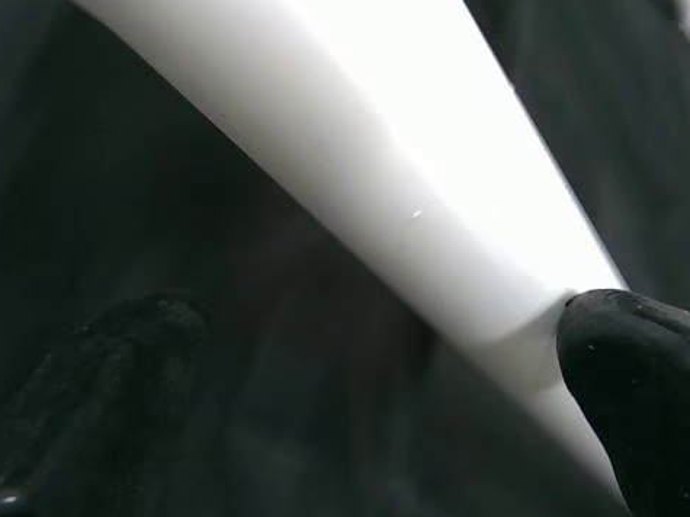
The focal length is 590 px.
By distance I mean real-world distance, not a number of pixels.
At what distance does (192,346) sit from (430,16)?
5.9 cm

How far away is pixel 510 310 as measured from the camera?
0.097 metres

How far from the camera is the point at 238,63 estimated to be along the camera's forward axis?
2.75 inches

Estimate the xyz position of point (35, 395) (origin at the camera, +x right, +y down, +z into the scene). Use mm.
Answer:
(-35, 15, 65)

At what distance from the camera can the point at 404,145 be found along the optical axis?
0.258ft

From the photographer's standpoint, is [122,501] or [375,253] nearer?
[122,501]

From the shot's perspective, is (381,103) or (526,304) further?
(526,304)

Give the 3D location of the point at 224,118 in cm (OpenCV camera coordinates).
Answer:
(-1.6, -1.8, 7.7)

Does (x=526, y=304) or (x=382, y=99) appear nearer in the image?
(x=382, y=99)

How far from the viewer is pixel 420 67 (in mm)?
80

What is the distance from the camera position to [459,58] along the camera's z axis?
87 mm

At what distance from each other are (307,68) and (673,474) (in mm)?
64

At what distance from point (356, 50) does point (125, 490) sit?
59 mm

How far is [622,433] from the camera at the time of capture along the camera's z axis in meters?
0.080

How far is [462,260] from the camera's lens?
91 mm

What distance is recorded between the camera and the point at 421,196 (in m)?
0.083

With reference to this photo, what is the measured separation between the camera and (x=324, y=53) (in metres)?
0.071

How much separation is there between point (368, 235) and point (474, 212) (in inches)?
0.63

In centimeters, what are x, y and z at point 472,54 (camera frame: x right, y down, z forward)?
(1.9, -3.1, 9.1)

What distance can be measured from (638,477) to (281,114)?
0.214 feet

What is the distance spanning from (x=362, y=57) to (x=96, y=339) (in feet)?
0.159
